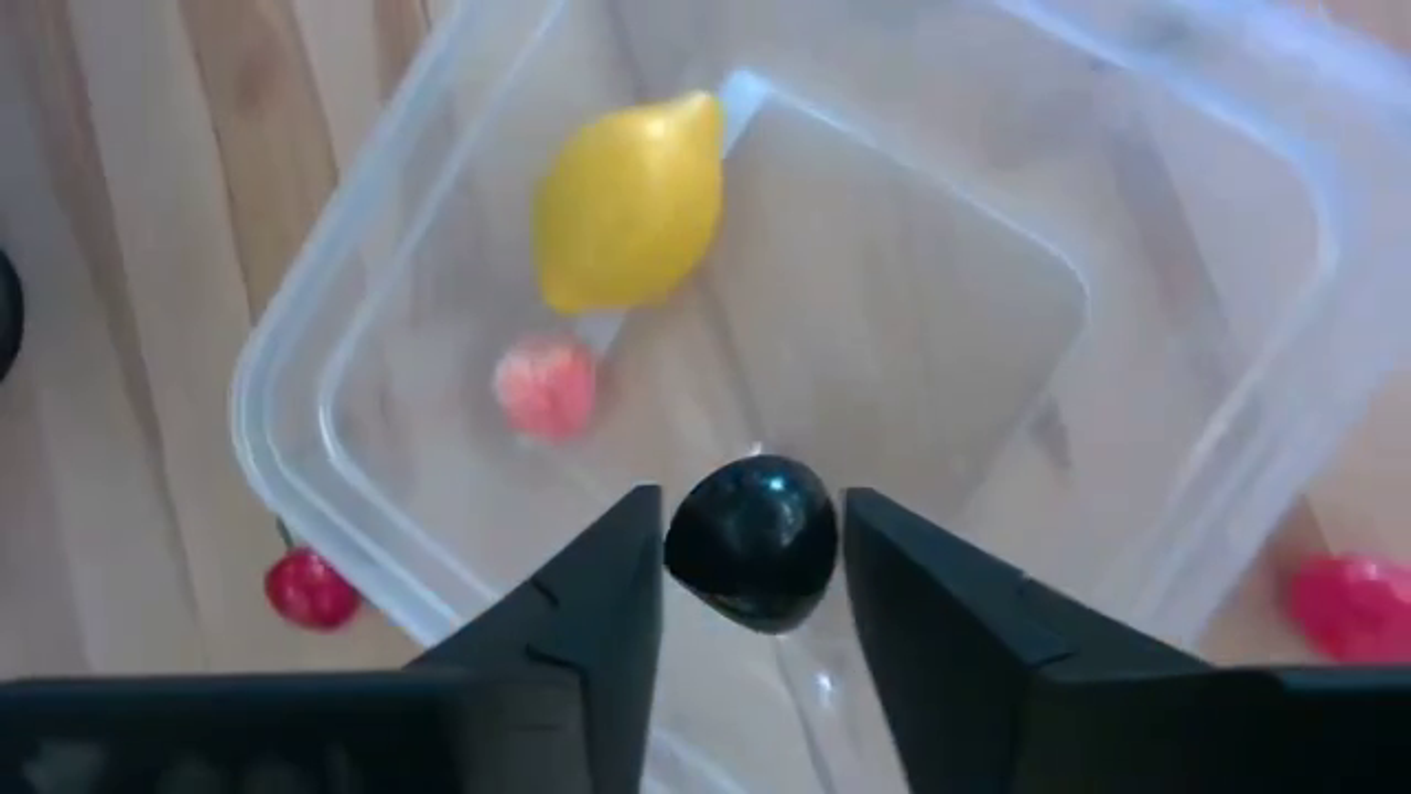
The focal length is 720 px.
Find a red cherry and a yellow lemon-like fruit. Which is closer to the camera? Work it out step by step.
Red cherry: pixel (309, 585), depth ≈ 21.3 cm
Yellow lemon-like fruit: pixel (629, 199), depth ≈ 17.7 cm
Comparison: 17.7 < 21.3
Closer: yellow lemon-like fruit
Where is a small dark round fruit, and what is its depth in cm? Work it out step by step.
Position in the image: (752, 541)
Endpoints: (720, 612), (795, 462)
Span in the image = sqrt((795 - 720)^2 + (612 - 462)^2) = 168 px
True span ≈ 2.9 cm
Distance = focal length * true span / span in the image = 720 * 2.9 / 168 = 12.4 cm
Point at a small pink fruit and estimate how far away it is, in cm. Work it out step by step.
Position in the image: (543, 387)
Endpoints: (492, 389), (596, 389)
Span in the image = 596 - 492 = 104 px
True span ≈ 3.1 cm
Distance = focal length * true span / span in the image = 720 * 3.1 / 104 = 21.5 cm
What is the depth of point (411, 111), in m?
0.22
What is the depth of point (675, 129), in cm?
17.7
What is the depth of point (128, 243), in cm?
23.9
